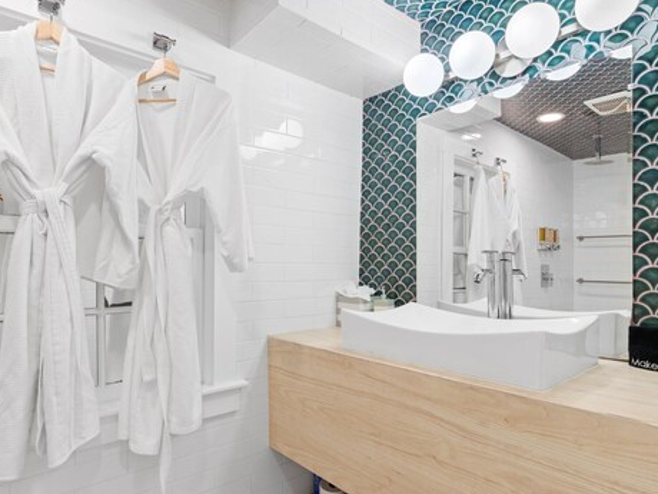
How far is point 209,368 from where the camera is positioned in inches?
69.6

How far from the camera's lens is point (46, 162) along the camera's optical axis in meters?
1.28

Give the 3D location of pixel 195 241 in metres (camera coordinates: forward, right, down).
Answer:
(1.82, -0.59, -0.02)

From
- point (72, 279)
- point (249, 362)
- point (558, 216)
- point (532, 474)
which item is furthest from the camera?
point (249, 362)

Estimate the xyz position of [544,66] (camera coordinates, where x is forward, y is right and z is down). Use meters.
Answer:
(1.64, 0.82, -0.69)

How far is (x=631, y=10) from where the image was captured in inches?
52.9

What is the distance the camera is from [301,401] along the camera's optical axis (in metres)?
1.72

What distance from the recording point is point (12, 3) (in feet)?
4.47

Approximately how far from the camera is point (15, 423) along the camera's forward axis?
114 centimetres

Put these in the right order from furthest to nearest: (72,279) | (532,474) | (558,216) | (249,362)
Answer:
(249,362), (558,216), (72,279), (532,474)

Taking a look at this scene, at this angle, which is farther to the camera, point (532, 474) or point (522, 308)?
point (522, 308)

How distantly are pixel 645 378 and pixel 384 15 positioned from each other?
1.75 meters

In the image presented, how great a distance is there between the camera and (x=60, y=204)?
4.20ft

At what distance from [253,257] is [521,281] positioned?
1.07 metres

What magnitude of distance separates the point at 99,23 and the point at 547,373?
1853 millimetres

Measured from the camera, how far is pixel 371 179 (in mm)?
2301

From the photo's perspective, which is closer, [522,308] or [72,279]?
[72,279]

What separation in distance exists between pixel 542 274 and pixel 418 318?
50 centimetres

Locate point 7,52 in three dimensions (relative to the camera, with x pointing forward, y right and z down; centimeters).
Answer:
(125, -95, -57)

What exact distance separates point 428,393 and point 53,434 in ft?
3.59

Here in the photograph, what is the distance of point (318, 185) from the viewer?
2.16 m

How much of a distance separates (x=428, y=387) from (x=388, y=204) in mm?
1178

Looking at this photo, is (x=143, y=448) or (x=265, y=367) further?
(x=265, y=367)
